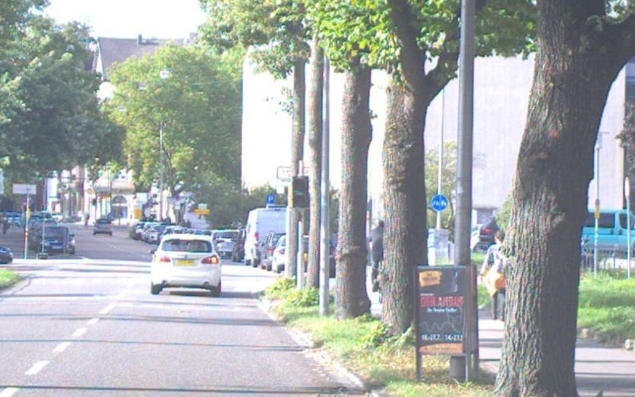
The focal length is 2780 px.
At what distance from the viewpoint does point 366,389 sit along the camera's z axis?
29759 mm

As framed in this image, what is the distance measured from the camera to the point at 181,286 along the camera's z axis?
70.8m

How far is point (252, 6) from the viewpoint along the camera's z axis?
2625 inches

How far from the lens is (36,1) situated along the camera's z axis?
54.0 meters

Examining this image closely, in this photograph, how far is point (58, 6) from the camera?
53.9 metres

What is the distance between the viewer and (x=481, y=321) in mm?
27752

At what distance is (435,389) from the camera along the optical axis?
2778 centimetres

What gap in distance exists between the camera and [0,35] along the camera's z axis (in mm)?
53684
